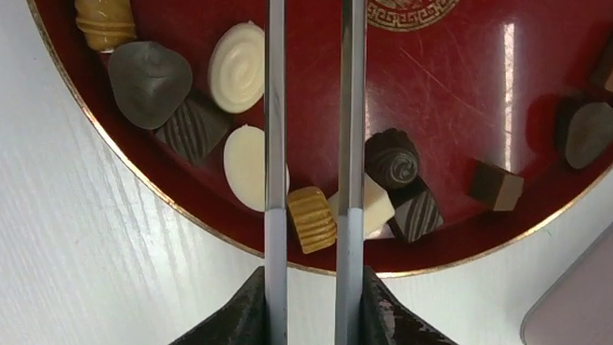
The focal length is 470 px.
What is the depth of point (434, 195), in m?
0.250
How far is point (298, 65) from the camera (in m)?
0.213
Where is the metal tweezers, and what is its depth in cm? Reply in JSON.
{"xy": [349, 246], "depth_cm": 11.2}
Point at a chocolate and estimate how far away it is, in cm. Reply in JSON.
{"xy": [391, 155], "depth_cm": 22.1}
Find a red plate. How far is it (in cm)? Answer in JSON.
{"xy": [493, 24], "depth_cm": 22.5}
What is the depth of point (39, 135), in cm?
20.3
